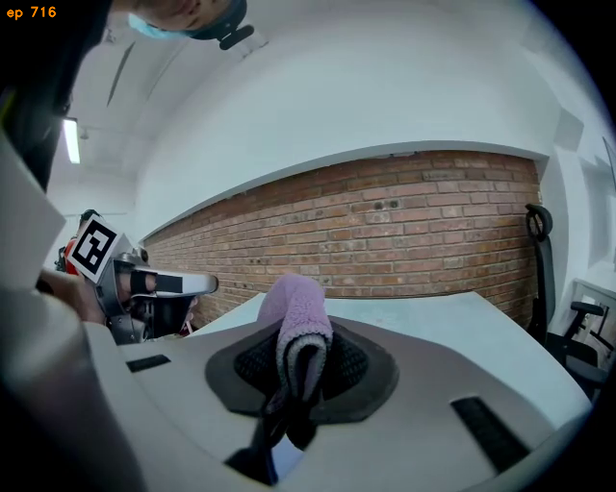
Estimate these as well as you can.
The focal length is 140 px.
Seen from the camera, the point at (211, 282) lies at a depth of 16.2 centimetres.
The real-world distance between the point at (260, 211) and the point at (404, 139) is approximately 83.0 centimetres.
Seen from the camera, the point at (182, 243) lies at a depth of 132.7 centimetres.
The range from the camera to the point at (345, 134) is 51.3 centimetres.
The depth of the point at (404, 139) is 43.4 centimetres.
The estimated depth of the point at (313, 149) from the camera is 57.0 centimetres.
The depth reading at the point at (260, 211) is 87.2 centimetres.
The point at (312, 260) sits 77.7 centimetres from the camera.
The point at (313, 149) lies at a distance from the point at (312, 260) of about 54.6 centimetres.
